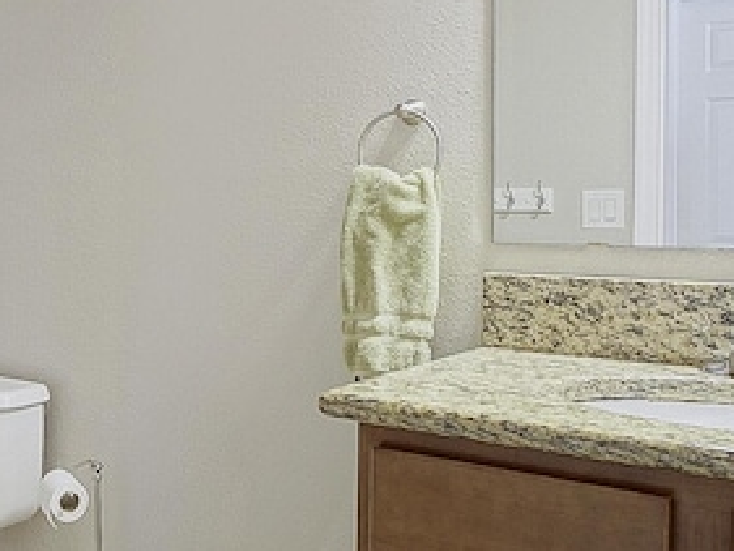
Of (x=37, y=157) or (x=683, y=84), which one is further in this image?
(x=37, y=157)

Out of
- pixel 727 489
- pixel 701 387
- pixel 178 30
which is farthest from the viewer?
pixel 178 30

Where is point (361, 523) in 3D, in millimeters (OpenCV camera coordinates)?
(-12, 322, 1285)

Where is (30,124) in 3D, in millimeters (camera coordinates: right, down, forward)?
(-824, -371, 2231)

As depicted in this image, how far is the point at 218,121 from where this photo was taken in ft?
6.44

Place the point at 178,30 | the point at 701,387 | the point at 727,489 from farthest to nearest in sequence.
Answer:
the point at 178,30, the point at 701,387, the point at 727,489

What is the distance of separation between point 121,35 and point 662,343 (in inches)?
50.5

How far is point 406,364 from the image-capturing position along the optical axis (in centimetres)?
164

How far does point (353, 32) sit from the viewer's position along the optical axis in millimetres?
1792

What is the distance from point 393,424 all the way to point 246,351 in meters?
0.78

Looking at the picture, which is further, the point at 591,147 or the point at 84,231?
the point at 84,231

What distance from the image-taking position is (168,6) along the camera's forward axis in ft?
6.57

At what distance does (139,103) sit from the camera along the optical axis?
2059 mm

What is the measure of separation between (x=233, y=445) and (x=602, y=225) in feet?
2.81

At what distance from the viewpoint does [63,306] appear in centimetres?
221

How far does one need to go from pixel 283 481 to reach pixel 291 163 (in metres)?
0.63

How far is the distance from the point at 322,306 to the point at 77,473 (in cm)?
80

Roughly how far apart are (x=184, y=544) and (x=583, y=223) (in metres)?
1.08

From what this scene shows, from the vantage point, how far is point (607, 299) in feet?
5.27

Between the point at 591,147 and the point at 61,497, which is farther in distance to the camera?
the point at 61,497

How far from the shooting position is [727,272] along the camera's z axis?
156cm

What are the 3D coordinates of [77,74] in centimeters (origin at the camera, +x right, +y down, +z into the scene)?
(-68, -47, 215)

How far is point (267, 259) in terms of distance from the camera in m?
1.92
